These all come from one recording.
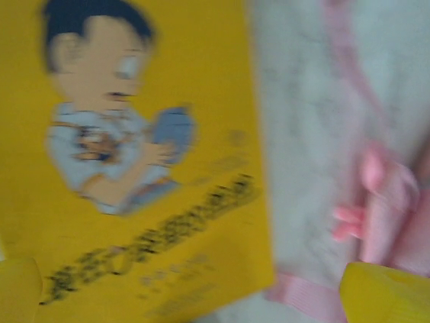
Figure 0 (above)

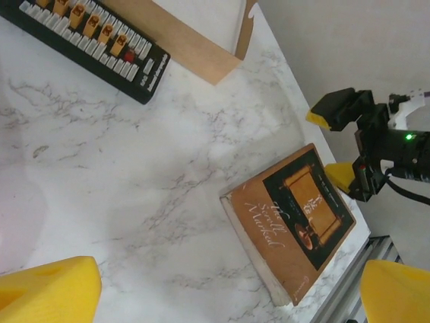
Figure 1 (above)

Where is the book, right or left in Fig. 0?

Left.

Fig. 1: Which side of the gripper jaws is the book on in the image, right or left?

Right.

